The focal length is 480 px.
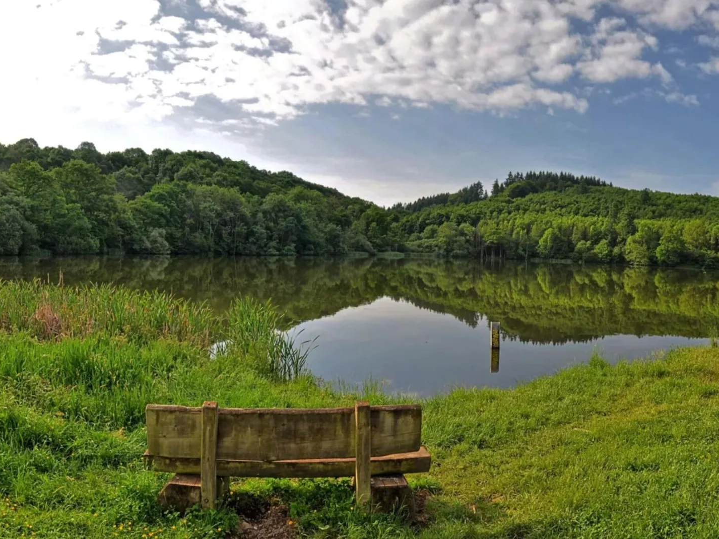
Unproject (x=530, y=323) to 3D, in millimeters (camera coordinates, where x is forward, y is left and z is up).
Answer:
(19649, -6873, -2189)

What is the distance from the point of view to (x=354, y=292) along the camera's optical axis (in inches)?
1193

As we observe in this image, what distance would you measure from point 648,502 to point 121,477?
14.1 feet

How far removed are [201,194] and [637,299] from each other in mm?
57702

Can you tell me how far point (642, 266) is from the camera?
80.0 metres

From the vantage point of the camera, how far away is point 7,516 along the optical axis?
3.27 metres

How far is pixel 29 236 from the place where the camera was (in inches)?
1661

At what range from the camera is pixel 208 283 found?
1170 inches

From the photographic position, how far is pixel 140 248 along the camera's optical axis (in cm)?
5765

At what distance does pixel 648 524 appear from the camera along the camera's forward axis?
11.8 feet

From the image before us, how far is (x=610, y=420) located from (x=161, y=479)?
5.54 m

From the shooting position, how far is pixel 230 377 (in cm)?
771

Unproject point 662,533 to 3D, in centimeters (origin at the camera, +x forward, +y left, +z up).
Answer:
(351, -216, -188)

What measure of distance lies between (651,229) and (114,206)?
264ft

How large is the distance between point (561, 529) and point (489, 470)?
143 centimetres

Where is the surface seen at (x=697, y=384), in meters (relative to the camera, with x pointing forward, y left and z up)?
(7.90, -5.40, -1.84)

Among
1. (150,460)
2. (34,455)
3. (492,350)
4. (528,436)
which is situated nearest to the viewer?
(150,460)

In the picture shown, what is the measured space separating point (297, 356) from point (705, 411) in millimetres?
6716

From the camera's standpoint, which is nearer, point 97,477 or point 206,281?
point 97,477

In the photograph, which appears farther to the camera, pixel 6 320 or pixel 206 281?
pixel 206 281

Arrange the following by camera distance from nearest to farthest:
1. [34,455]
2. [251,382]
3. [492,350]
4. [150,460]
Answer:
[150,460]
[34,455]
[251,382]
[492,350]

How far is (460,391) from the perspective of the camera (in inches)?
325

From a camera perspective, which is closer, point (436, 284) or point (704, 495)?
point (704, 495)
